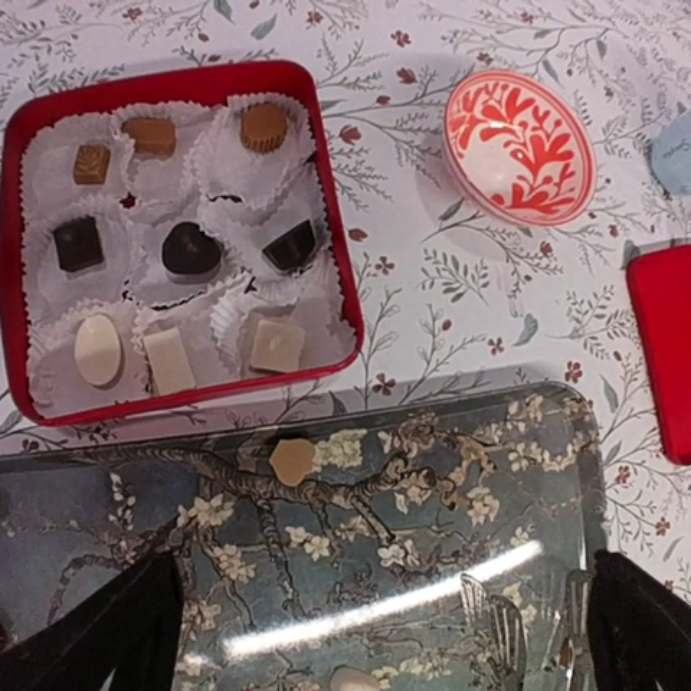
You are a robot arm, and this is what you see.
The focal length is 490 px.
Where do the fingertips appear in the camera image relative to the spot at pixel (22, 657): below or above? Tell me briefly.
In the camera image, the fingertips are above the spot at pixel (22, 657).

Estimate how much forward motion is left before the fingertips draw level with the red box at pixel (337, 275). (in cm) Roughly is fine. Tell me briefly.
20cm in the pointing direction.

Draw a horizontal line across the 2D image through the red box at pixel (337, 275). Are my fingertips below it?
Yes.

